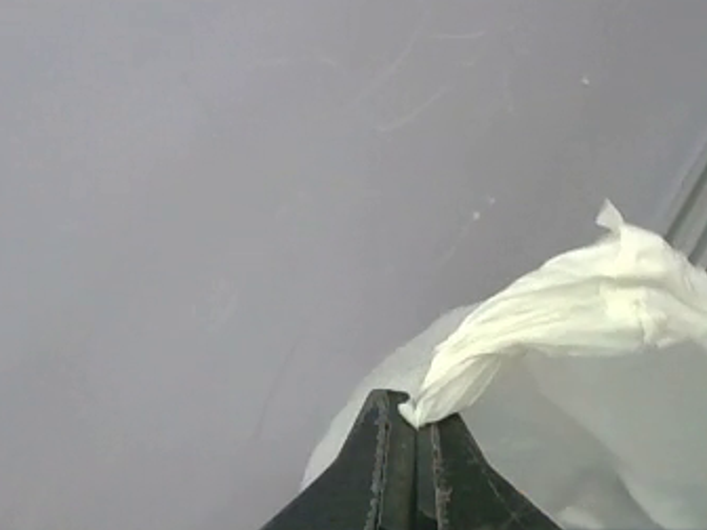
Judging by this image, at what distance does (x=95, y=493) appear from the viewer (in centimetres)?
34.7

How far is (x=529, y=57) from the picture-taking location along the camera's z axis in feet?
1.601

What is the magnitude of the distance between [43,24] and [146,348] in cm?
13.1

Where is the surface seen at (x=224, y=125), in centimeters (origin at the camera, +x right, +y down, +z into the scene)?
(-5.2, -5.7, 34.9)

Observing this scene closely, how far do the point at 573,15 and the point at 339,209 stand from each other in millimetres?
217

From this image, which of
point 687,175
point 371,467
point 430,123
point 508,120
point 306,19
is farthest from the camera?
point 687,175

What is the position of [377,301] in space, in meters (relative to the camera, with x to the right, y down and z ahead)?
(0.014, 0.020, 0.447)

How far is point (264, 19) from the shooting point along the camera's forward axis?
13.75 inches

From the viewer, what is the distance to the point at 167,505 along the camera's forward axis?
1.239 ft

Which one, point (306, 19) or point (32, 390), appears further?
point (306, 19)

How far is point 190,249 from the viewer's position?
1.155 ft

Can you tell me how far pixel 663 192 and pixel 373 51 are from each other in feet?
1.242

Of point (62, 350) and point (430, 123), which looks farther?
point (430, 123)

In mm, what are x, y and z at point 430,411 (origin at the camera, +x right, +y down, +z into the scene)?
(12, 23, 130)

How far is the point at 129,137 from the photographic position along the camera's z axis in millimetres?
319

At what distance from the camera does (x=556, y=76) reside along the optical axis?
51.4 centimetres

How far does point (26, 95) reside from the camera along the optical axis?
0.289 m

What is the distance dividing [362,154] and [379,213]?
35mm

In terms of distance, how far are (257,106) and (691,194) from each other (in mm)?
460

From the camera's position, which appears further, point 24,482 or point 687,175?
point 687,175

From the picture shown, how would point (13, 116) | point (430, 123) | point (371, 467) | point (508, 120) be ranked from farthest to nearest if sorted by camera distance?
point (508, 120), point (430, 123), point (13, 116), point (371, 467)

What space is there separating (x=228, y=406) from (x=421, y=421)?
27.2 centimetres

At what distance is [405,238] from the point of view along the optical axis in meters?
0.450
